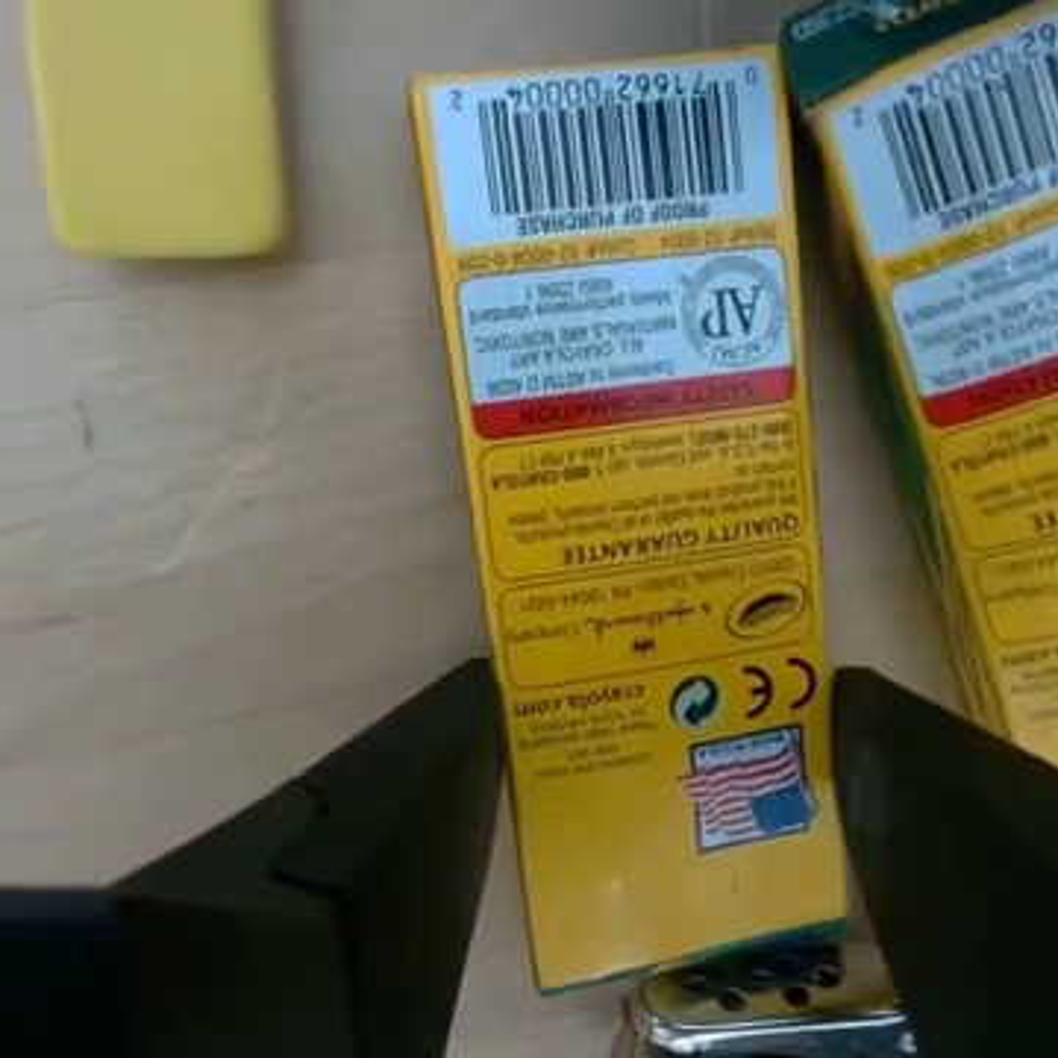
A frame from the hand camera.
(1) how wide would u say the yellow labelled pack at [636, 504] is
Answer in centimeters.
Solution: 3.4 cm
(2) Whats the length of the yellow labelled pack at [636, 504]
Answer in centimeters.
Solution: 9.0 cm
(3) What's the camera depth reading for the yellow labelled pack at [636, 504] in centimeters?
Solution: 9.2 cm
(4) Tell me how far into the scene the plain yellow block at [154, 124] sits, measured from the camera. Answer in centimeters.
Solution: 8.7 cm
